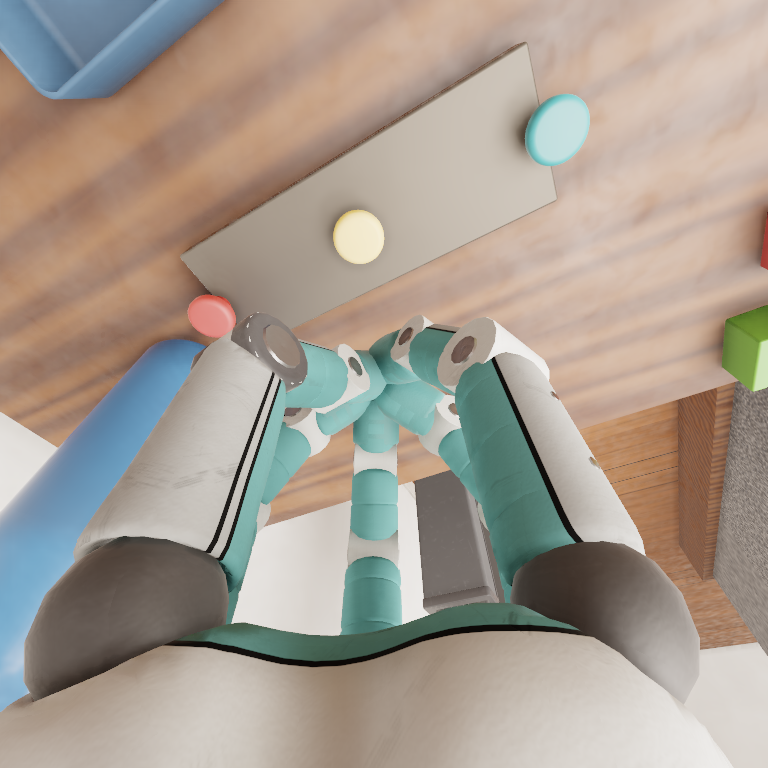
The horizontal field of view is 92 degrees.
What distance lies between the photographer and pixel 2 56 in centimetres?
21.8

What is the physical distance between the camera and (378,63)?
22.0 centimetres

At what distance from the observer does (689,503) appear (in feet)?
6.18

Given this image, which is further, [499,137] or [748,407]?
[748,407]

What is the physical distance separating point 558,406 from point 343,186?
0.23 meters

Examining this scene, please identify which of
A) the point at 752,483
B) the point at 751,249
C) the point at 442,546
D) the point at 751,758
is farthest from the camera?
the point at 751,758

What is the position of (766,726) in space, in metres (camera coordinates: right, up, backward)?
(3.268, -2.926, -3.128)

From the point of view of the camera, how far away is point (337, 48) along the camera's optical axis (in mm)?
216

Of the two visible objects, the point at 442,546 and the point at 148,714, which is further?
the point at 442,546

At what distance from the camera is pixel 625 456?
1.79m

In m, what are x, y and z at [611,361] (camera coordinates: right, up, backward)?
(0.222, 0.022, -0.358)

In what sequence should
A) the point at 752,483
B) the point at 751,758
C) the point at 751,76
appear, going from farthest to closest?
the point at 751,758
the point at 752,483
the point at 751,76

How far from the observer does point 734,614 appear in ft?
10.01

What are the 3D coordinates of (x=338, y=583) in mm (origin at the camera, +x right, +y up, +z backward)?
(-127, -557, -1022)

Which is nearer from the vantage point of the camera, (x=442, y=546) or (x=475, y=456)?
(x=475, y=456)

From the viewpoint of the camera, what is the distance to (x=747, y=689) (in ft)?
10.87

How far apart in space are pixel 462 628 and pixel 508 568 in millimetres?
17

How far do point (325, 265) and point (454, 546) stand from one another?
1.983 feet

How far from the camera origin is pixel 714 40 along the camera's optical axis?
21.4 cm

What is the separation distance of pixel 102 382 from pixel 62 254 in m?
0.13

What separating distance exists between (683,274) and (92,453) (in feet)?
1.50

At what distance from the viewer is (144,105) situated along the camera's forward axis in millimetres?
232

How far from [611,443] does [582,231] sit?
1765 mm
